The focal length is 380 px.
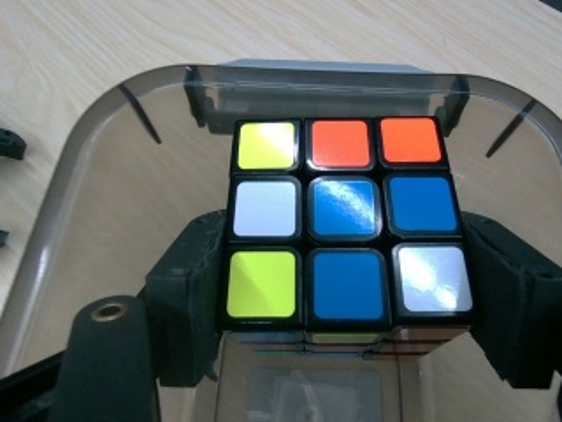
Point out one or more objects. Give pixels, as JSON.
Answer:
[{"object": "clear plastic container", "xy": [46, 245]}]

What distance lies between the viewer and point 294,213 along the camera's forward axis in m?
0.089

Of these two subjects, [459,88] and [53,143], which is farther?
[53,143]

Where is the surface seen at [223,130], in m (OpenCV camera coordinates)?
(-0.022, -0.032, 0.152)

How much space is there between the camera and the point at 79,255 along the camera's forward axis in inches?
4.72

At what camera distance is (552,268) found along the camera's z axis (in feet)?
0.217

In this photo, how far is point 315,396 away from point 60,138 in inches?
9.73

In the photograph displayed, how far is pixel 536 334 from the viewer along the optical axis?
0.214 feet

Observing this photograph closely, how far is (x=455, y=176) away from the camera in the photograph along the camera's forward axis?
15.5cm

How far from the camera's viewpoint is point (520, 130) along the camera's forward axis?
12.3 cm

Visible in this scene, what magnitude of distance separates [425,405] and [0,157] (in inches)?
12.63

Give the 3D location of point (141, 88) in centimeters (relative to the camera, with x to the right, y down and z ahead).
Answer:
(-4.7, -4.1, 13.1)

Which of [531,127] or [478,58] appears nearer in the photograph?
[531,127]

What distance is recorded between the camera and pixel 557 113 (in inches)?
10.65

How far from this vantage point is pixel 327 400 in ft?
0.664

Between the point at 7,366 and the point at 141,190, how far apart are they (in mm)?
74

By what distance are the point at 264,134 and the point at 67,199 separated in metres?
0.064

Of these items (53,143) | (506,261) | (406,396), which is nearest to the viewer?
(506,261)
